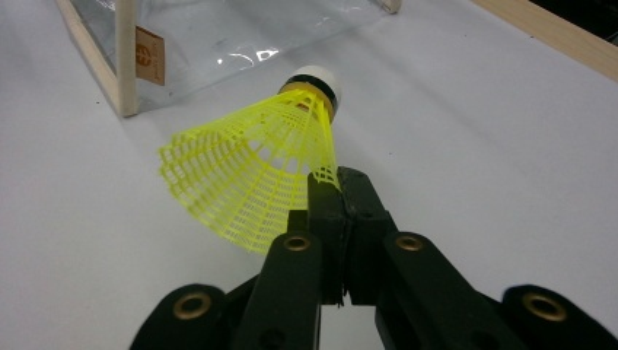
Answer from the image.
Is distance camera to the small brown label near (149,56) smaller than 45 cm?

Yep

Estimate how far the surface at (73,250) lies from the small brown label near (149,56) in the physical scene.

Roughly 11.5 cm

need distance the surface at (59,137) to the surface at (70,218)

Roughly 6.2 cm

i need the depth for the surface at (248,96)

Roughly 22.4 cm

